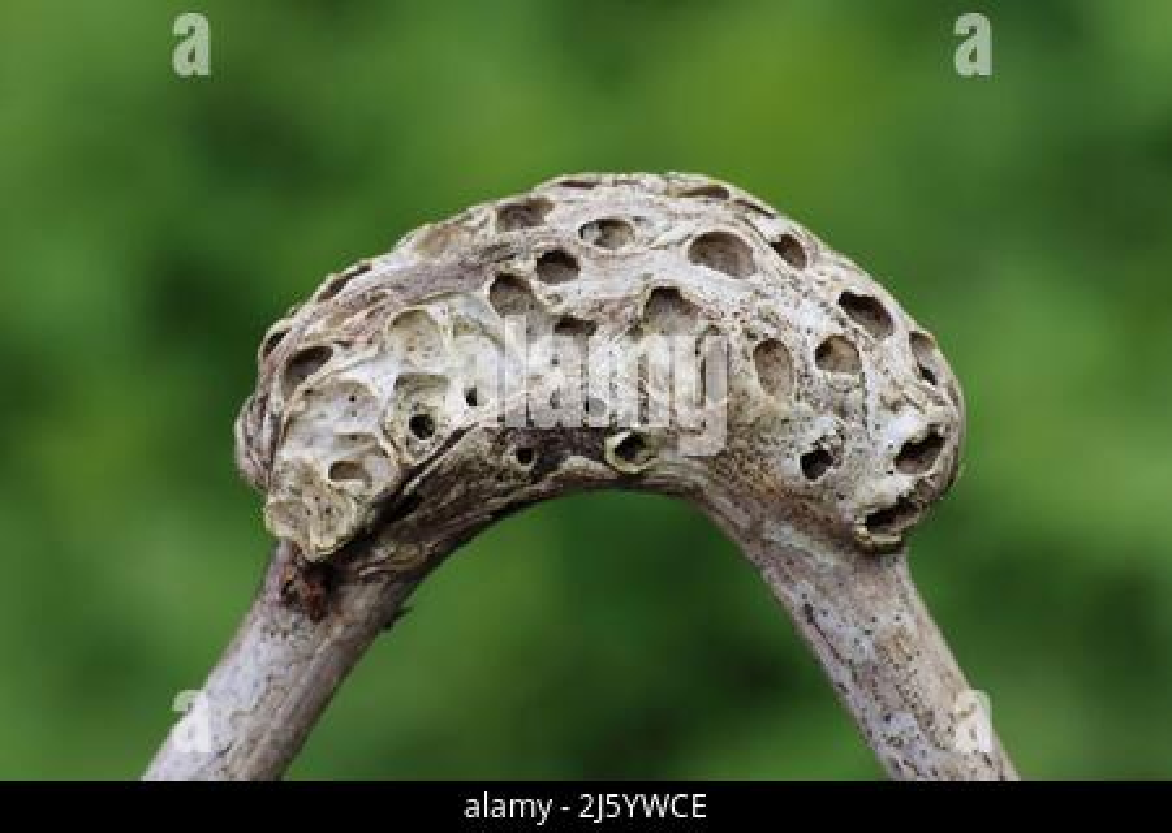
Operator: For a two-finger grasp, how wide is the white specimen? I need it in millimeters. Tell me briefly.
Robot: 35 millimetres
